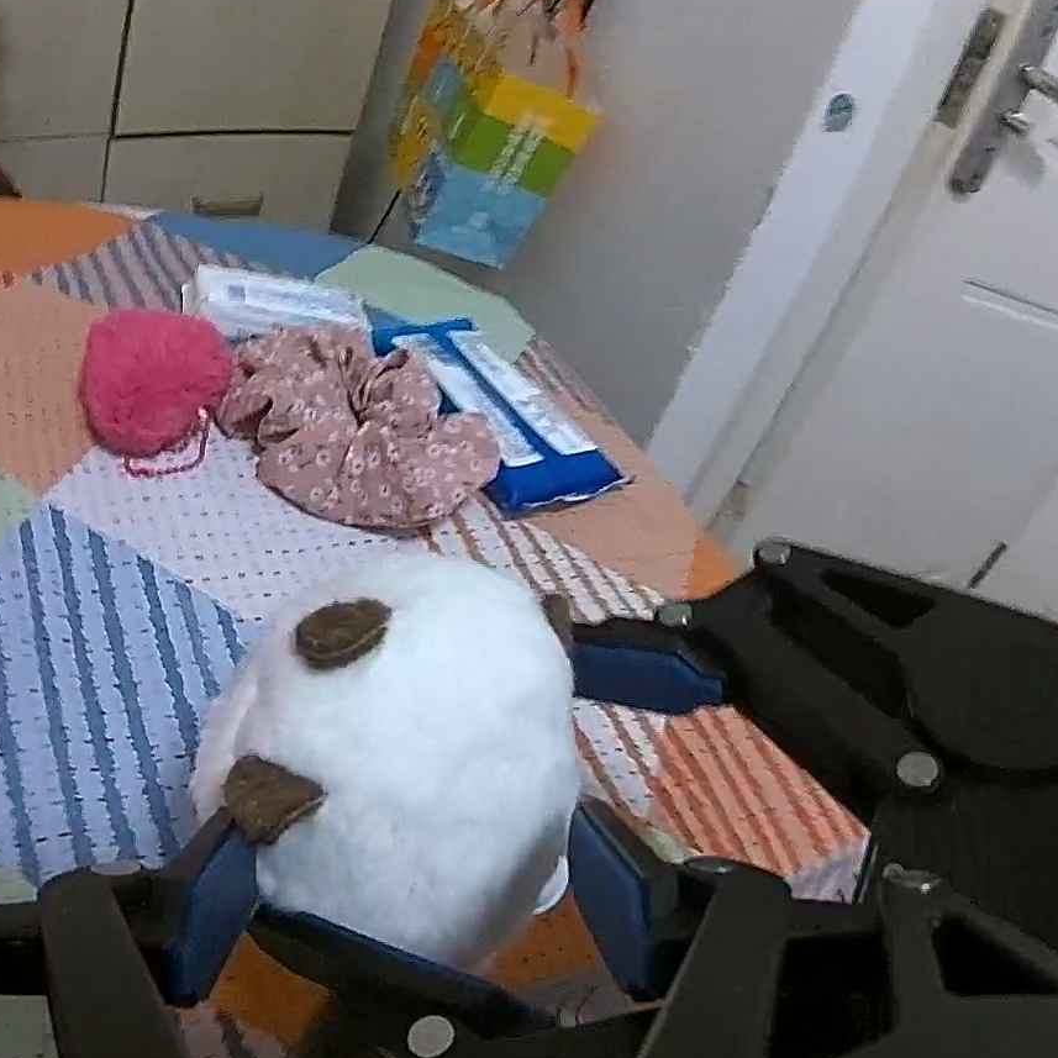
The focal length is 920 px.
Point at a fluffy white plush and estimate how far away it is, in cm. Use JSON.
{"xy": [435, 747], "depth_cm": 15.0}
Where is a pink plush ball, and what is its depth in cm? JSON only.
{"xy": [153, 369], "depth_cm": 32.9}
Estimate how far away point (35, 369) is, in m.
0.37
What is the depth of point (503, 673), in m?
0.16
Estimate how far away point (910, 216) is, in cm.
67.2
